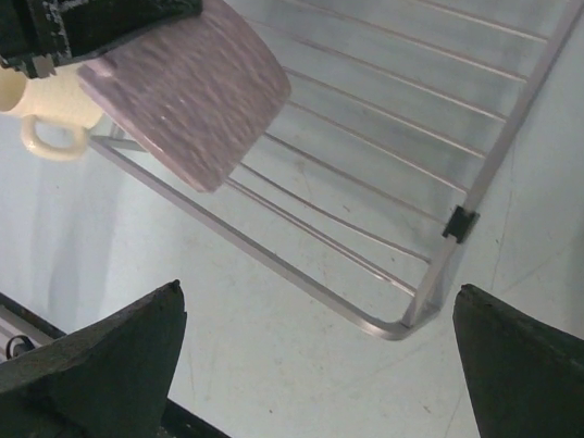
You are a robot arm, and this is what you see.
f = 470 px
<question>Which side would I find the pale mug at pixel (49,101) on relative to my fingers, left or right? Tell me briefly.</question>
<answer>Pretty sure it's left.</answer>
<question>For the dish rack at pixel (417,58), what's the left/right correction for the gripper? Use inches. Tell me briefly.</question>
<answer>That's 2.8 inches right.</answer>
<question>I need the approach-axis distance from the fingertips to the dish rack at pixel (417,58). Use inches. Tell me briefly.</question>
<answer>About 9.2 inches along the axis.</answer>
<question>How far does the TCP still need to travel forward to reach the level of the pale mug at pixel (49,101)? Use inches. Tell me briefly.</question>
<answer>12.1 inches.</answer>
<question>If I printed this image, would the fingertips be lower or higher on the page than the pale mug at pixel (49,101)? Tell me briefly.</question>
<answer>In the image, the fingertips appear lower than the pale mug at pixel (49,101).</answer>
